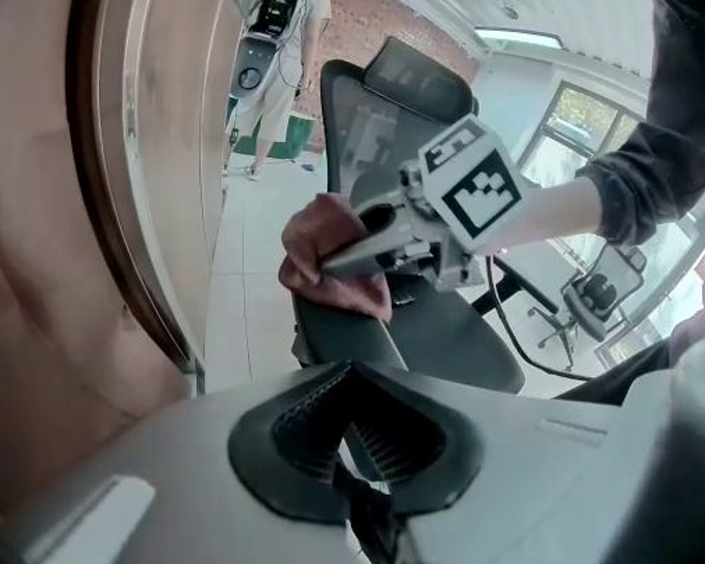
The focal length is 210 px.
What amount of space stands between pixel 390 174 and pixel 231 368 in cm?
82.1

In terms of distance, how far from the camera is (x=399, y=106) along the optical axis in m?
0.45

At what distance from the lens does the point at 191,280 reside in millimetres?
424

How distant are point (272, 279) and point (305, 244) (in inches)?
35.34

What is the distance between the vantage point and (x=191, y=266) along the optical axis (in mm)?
427

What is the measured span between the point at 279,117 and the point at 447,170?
165.8 cm

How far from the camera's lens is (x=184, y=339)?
352mm

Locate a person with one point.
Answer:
(319,2)

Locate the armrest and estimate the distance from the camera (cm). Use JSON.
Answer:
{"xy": [343, 329], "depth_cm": 20.5}

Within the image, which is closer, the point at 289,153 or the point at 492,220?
the point at 492,220

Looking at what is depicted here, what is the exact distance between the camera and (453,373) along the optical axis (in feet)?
1.41

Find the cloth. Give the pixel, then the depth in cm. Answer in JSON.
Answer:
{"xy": [323, 249], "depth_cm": 20.2}

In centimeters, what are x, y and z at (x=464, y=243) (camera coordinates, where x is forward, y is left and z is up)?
(14.8, -8.6, 2.9)

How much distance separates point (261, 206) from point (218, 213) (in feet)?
2.18

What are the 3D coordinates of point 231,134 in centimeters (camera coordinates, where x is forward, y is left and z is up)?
(126.3, 94.1, 112.7)

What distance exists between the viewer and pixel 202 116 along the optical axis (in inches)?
13.22

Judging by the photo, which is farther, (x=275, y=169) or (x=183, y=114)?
(x=275, y=169)

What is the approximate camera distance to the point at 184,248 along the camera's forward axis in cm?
36.4

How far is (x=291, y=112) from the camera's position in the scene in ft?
6.33

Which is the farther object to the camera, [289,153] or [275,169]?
[289,153]
